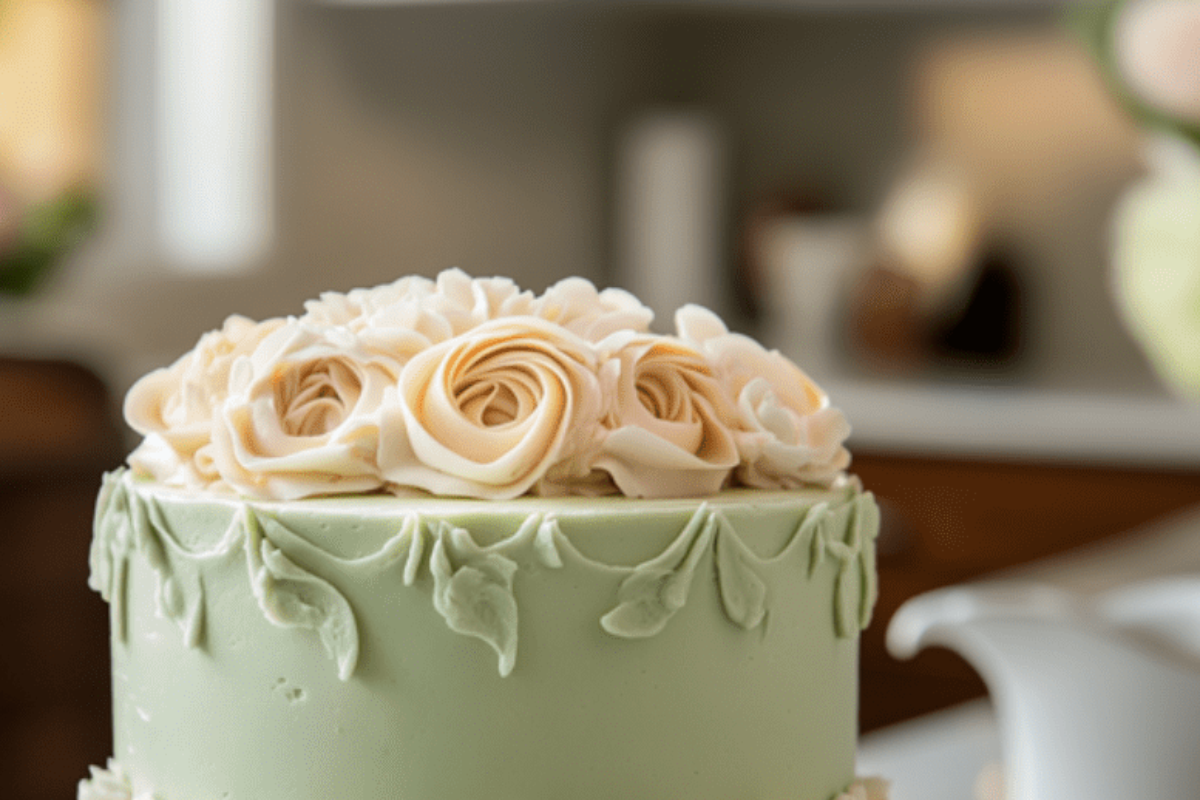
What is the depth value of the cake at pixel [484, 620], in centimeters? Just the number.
75.9
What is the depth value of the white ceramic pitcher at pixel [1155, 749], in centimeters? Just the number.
105.9
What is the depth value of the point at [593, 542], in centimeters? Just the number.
76.0
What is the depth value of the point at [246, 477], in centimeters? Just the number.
77.0
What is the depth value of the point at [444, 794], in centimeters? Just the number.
76.5
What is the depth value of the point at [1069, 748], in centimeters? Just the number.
106.6
